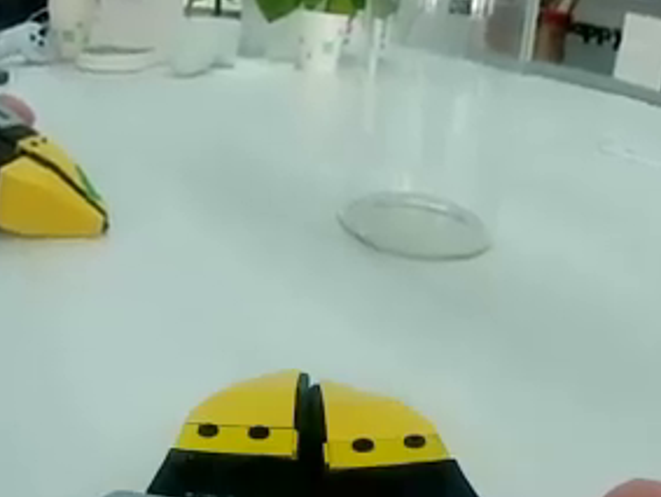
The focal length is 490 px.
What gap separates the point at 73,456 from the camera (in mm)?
96

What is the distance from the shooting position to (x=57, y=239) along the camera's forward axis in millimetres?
185

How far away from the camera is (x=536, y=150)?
39.3 centimetres

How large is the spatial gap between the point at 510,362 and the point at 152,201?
0.555ft

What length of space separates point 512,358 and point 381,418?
7.4 cm

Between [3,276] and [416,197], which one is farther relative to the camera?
[416,197]

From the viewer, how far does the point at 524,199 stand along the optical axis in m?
0.282

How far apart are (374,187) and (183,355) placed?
0.110 meters

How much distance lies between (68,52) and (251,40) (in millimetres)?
315

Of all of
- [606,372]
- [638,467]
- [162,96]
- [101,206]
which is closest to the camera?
[638,467]

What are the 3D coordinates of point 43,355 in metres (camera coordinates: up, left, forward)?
(-0.035, 0.080, 0.122)

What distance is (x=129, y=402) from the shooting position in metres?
0.115

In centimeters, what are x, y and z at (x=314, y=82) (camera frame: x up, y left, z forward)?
(19.7, 2.0, 56.7)

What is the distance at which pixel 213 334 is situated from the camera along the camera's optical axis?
0.146 meters

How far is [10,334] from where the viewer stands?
12.5 centimetres

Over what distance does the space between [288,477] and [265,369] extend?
60 millimetres

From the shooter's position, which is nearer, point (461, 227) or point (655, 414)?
point (655, 414)

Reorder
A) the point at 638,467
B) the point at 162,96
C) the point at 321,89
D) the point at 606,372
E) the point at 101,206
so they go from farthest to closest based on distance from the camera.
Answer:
the point at 321,89
the point at 162,96
the point at 101,206
the point at 606,372
the point at 638,467

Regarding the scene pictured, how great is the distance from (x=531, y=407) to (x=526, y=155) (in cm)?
29.5

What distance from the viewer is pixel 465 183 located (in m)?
0.201

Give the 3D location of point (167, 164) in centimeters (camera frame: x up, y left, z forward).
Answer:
(4.6, 9.4, 27.1)

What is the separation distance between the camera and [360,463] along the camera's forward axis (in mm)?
80

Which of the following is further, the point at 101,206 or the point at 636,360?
the point at 101,206
